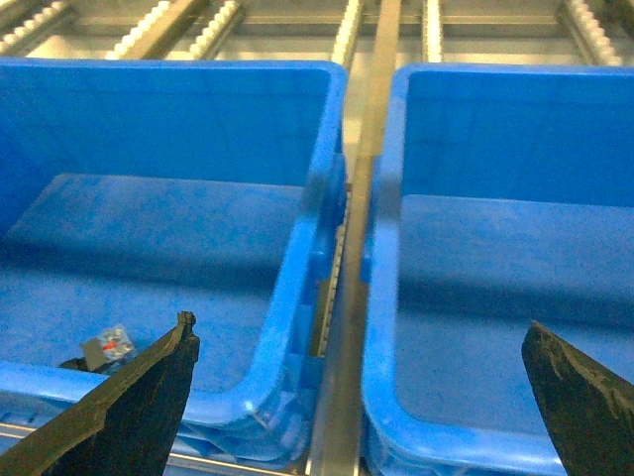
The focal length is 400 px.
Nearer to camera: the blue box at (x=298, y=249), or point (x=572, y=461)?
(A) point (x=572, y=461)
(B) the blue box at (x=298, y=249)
A
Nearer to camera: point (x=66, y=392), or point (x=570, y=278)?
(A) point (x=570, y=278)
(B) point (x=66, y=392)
B
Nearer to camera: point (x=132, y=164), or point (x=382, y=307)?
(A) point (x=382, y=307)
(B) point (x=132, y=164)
A
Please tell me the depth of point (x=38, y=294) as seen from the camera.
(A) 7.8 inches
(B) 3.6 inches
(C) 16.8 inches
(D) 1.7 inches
C
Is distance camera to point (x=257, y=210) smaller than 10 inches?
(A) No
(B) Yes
A
